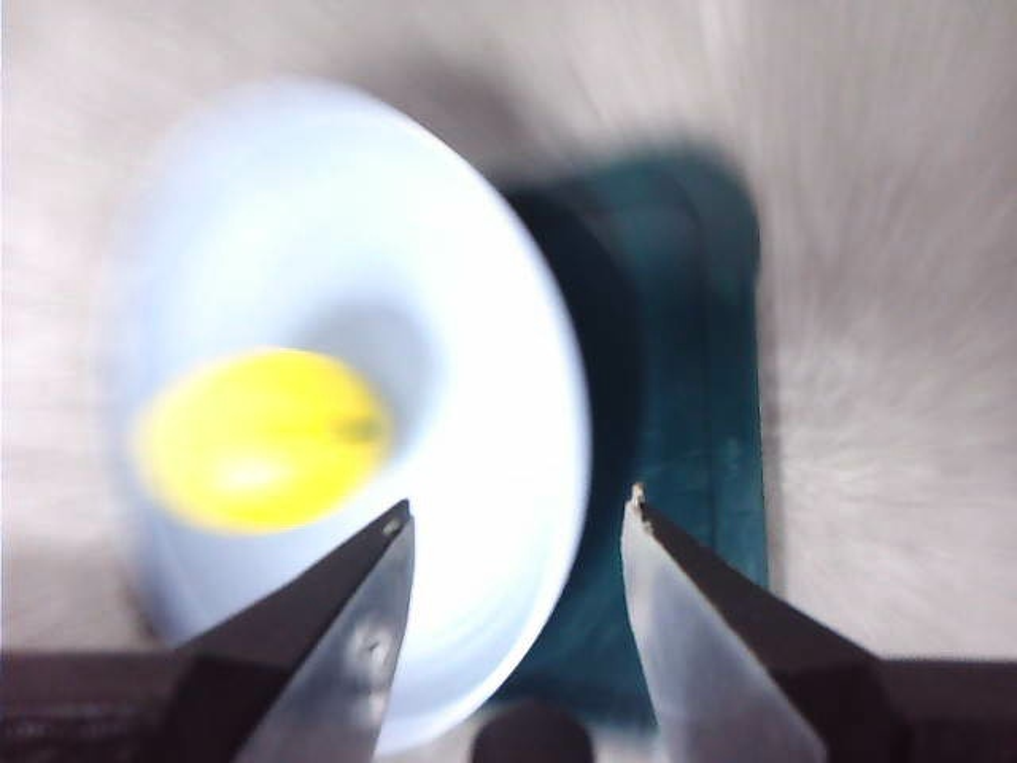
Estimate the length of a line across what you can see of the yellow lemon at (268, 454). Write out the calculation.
True size ≈ 5.0 cm
Endpoints: (236, 358), (292, 525)
Apparent size = √((292 − 236)² + (525 − 358)²) = 176 px
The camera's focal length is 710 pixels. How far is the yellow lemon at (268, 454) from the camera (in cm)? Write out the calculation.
Distance from the camera = focal length × true size ÷ apparent size = 710 × 5.0 ÷ 176 = 20.2 cm
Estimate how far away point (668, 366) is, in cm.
19.4
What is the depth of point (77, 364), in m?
0.349
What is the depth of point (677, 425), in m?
0.193
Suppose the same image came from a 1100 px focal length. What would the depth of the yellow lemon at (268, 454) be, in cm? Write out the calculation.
Distance from the camera = focal length × true size ÷ apparent size = 1100 × 5.0 ÷ 176 = 31.2 cm
